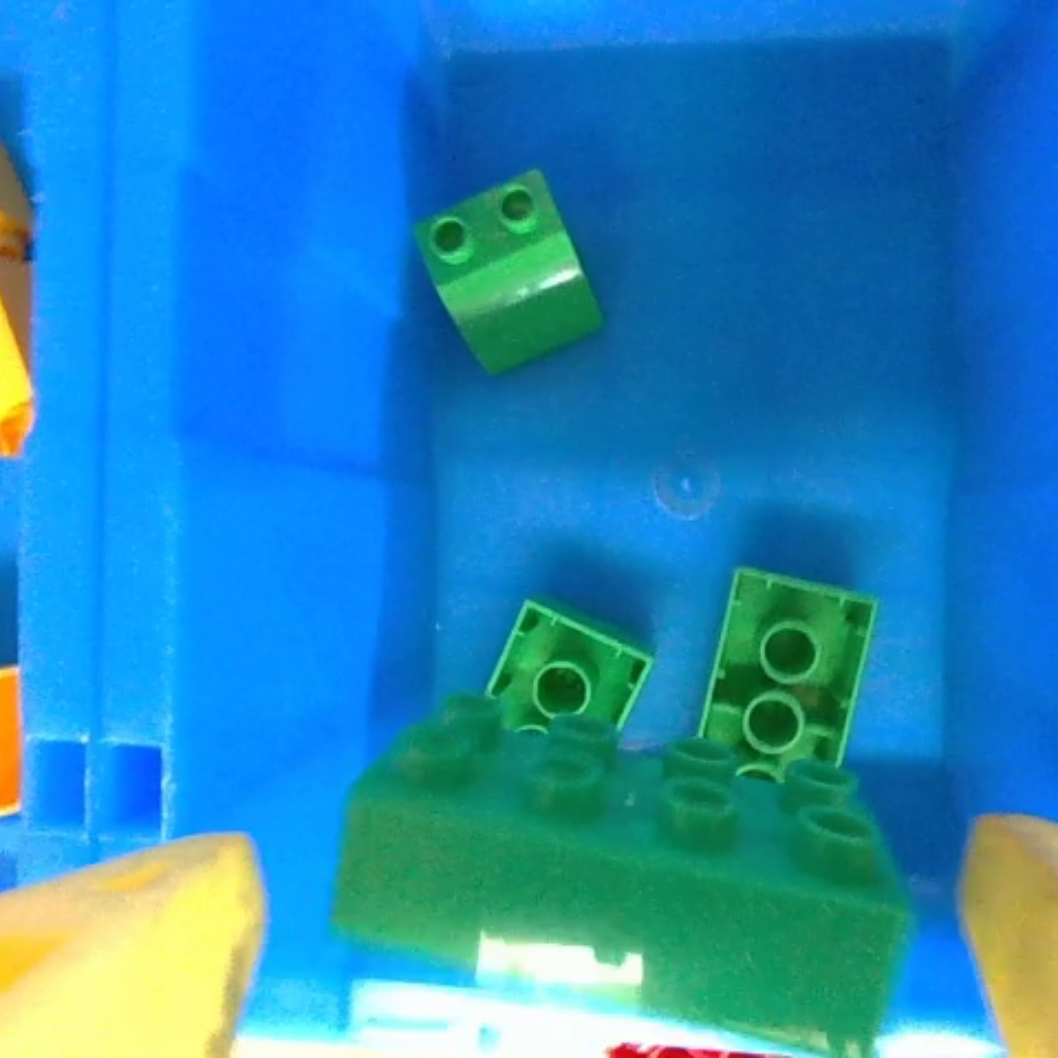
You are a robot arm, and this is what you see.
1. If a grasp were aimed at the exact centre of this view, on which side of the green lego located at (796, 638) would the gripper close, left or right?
Left
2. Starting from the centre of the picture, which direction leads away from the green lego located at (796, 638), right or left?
Left
